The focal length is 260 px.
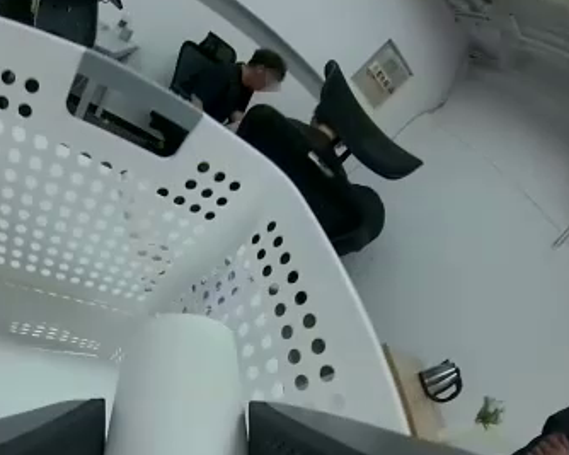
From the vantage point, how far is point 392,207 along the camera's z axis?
2778mm

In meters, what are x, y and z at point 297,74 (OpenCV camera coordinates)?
(0.190, -1.395, 2.363)

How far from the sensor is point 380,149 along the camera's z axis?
68.3 cm

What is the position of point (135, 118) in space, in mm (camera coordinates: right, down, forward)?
(-1299, -1095, 2100)

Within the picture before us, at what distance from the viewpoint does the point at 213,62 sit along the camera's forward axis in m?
1.842

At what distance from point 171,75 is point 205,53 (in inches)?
17.27

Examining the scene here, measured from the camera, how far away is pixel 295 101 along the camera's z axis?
2.529m

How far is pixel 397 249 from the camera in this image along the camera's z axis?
253.6 centimetres

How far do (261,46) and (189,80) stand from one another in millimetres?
818

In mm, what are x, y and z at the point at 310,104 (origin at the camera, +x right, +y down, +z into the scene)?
(305, -1192, 2602)

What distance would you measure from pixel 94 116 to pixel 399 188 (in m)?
3.049

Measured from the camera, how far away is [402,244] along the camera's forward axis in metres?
2.536

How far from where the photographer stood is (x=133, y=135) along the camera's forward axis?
2.183 m

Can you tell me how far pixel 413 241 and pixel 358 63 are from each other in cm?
165.9

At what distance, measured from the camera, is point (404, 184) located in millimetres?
2808

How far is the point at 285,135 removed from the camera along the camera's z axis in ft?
2.610
